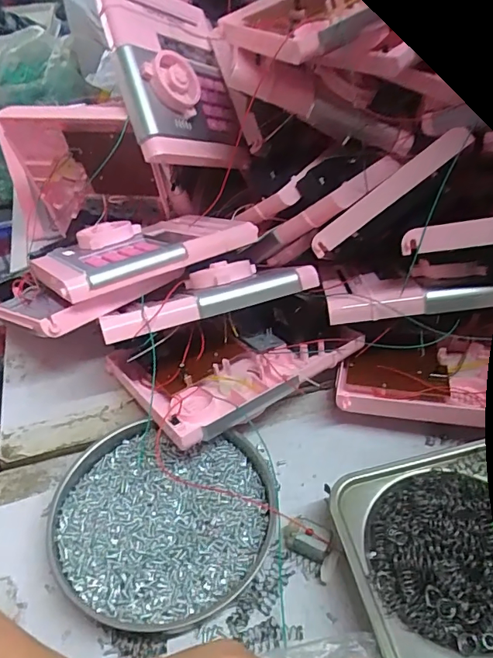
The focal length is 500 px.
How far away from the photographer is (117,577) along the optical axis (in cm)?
28.9

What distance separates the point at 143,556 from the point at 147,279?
19.4 cm

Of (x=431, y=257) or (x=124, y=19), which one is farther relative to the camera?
(x=124, y=19)

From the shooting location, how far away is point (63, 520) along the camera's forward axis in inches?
12.07

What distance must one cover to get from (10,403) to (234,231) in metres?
0.225

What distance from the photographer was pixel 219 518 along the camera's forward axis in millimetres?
312

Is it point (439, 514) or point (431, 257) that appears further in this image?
point (431, 257)

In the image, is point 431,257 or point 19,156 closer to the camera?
point 431,257

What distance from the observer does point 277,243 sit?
428 millimetres

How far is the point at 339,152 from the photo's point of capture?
43.5 centimetres

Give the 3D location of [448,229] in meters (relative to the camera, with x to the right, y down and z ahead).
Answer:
(0.131, -0.065, 0.323)

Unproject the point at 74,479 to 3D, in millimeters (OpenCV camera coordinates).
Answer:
(-115, 101, 330)

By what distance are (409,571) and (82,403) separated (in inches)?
10.11

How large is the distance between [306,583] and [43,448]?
20.3 centimetres

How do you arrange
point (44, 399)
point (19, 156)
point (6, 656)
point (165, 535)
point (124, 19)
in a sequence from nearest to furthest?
point (6, 656) → point (165, 535) → point (44, 399) → point (124, 19) → point (19, 156)

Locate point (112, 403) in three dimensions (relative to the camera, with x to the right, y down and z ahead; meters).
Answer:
(-0.105, 0.058, 0.385)

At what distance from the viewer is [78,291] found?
0.349 metres

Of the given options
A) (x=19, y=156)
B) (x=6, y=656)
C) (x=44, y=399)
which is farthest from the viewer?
(x=19, y=156)

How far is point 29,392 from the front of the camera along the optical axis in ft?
1.301

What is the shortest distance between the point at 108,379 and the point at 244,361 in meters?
0.112

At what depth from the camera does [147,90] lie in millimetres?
416

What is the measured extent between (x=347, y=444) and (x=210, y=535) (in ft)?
0.393

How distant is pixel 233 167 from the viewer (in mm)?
484
